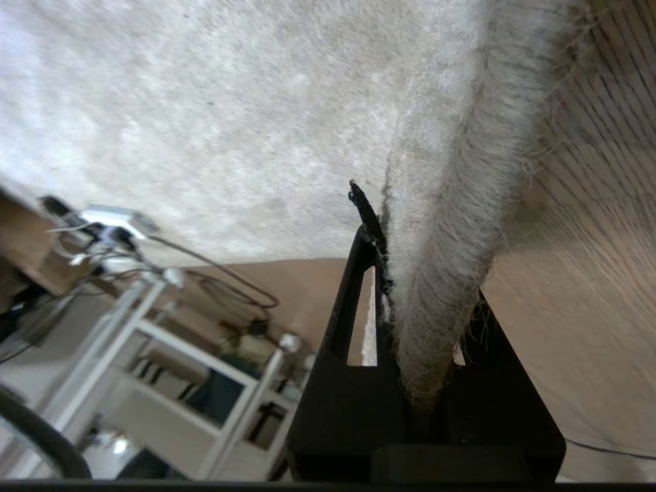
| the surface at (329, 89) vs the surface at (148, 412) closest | The surface at (329, 89). |
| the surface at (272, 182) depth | 508 millimetres. |
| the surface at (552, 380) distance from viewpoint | 628 millimetres. |
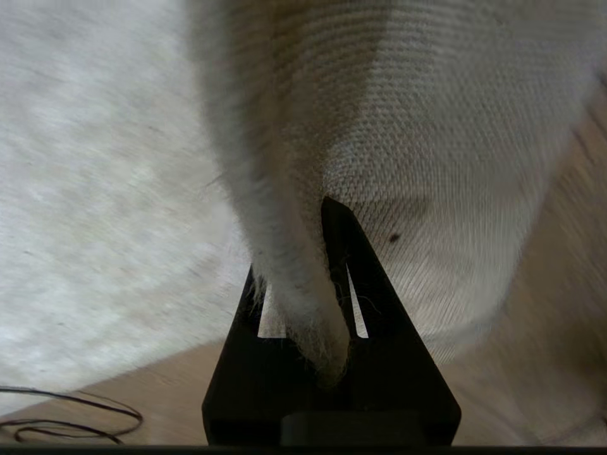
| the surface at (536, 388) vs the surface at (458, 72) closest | The surface at (458, 72). |
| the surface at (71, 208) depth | 331 millimetres. |
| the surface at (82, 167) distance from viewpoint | 301 millimetres. |
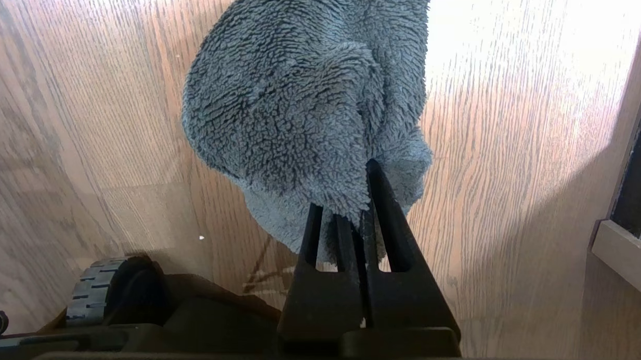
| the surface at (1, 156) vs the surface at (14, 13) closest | The surface at (14, 13). |
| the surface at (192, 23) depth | 394 millimetres. |
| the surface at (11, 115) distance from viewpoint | 441 millimetres. |
